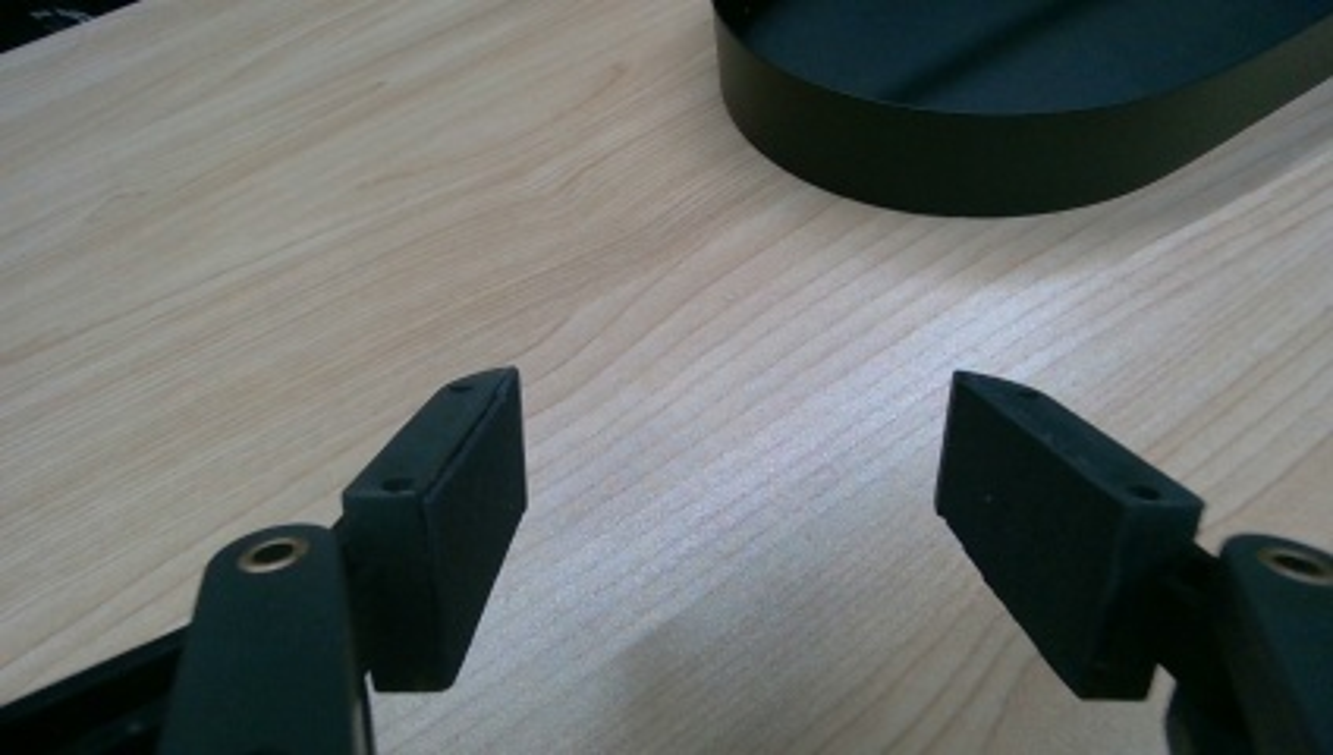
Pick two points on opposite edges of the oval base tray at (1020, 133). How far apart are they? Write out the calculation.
Actual size: about 14.0 cm
Opposite edges: (730, 108), (1274, 108)
Apparent size = 1274 - 730 = 544 px
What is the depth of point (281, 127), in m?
0.25
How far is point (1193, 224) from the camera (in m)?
0.16
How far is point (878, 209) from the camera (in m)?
0.18
